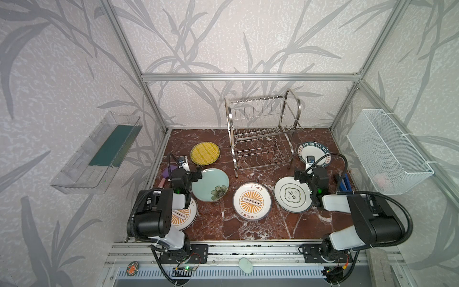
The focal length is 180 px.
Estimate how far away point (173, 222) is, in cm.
83.3
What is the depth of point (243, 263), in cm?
71.5
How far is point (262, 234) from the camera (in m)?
0.806
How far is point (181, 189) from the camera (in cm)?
74.1
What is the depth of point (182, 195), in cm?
68.8
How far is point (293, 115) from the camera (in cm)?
84.2
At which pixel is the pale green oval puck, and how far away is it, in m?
(244, 263), 0.714 m
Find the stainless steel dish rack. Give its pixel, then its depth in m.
(260, 135), 0.759 m
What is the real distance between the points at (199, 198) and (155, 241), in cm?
39.3
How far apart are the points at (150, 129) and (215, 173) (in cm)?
51.1
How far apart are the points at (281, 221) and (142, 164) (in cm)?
82.4
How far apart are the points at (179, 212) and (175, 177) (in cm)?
24.8
